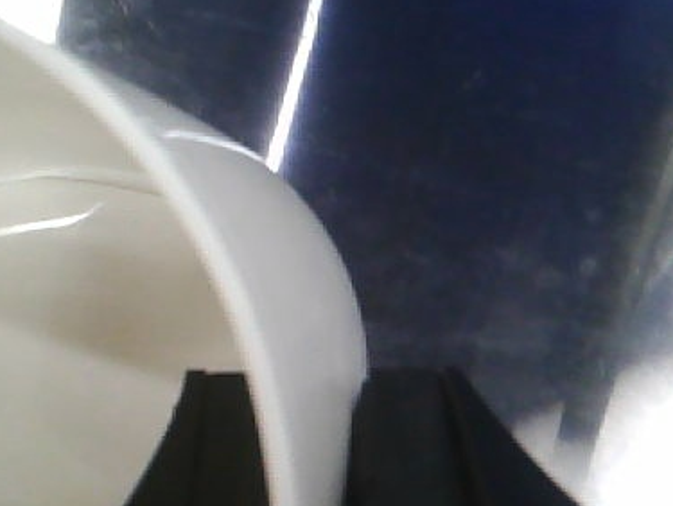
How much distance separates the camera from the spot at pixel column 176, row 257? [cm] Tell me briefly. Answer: About 18 cm.
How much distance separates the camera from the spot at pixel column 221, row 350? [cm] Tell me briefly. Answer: About 18 cm.
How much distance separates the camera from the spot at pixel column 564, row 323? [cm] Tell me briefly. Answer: About 35 cm.
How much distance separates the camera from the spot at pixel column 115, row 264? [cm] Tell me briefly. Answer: About 18 cm.
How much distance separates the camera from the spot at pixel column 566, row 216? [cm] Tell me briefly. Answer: About 38 cm.
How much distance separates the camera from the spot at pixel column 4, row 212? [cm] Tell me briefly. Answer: About 17 cm.
